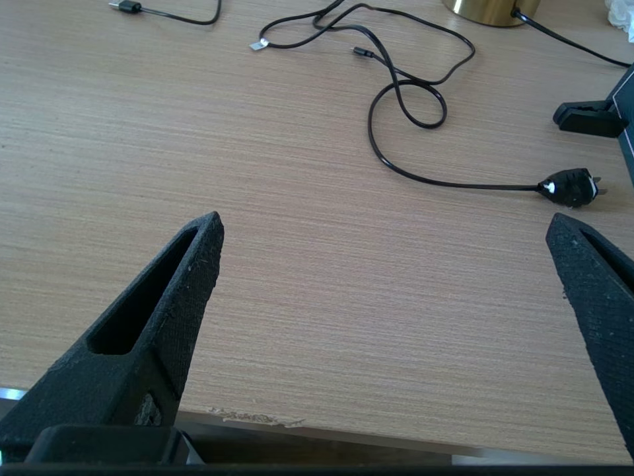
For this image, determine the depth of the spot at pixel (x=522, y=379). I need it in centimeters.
25.7 cm
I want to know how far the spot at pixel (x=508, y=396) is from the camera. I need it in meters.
0.250 m
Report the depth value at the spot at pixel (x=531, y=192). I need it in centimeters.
34.0 cm
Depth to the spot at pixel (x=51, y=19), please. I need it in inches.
17.0 in
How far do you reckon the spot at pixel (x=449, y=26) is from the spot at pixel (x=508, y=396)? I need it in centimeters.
39.1 cm
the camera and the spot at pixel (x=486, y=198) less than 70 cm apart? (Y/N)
Y
